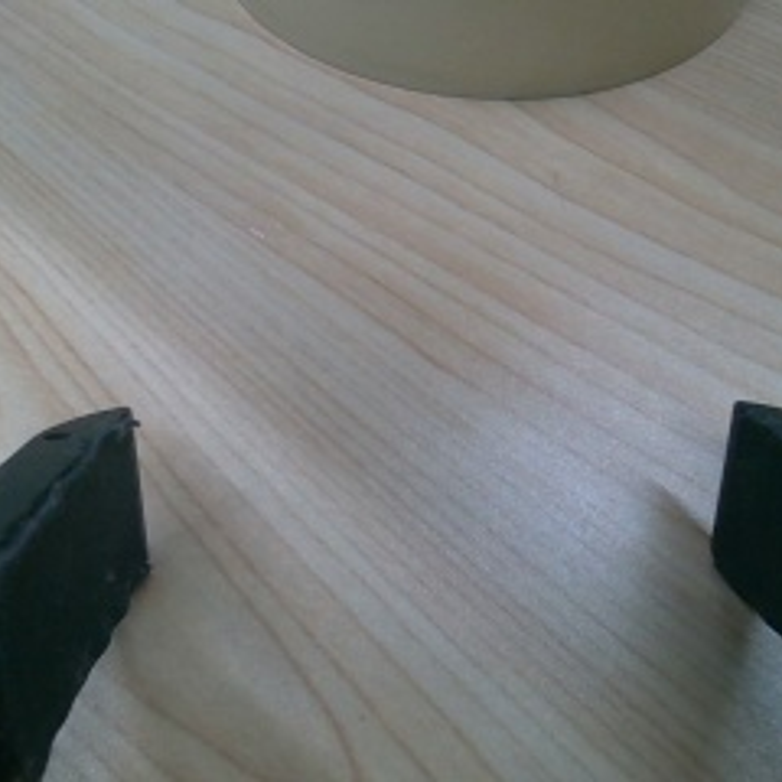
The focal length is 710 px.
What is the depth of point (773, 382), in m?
0.115
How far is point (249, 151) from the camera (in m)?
0.140
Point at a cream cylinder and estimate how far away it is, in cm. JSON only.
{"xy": [451, 47], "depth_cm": 13.9}
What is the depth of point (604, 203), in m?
0.134
